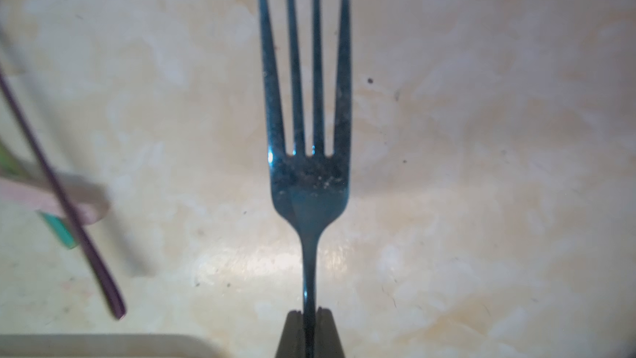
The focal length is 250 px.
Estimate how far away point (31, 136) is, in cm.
13.2
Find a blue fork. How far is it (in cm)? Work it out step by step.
Pixel: (308, 178)
Edge pixels: (270, 176), (348, 171)
Span in pixels = √((348 - 270)² + (176 - 171)²) = 78 px
Physical span ≈ 2.9 cm
Distance = focal length · physical span / span in pixels = 250 · 2.9 / 78 = 9.3 cm
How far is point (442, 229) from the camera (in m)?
0.130
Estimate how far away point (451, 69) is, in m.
0.110
